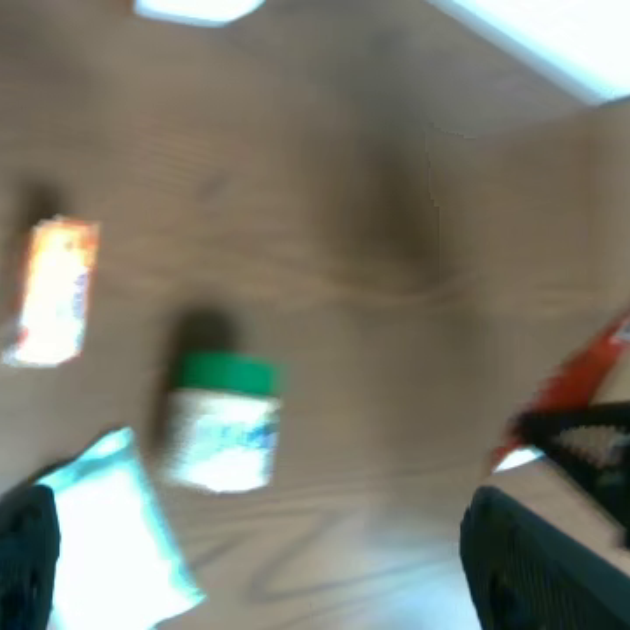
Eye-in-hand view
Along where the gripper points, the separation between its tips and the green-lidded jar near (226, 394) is 22.6 cm.
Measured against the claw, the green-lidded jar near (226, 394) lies left.
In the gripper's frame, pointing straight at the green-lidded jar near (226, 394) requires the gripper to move down.
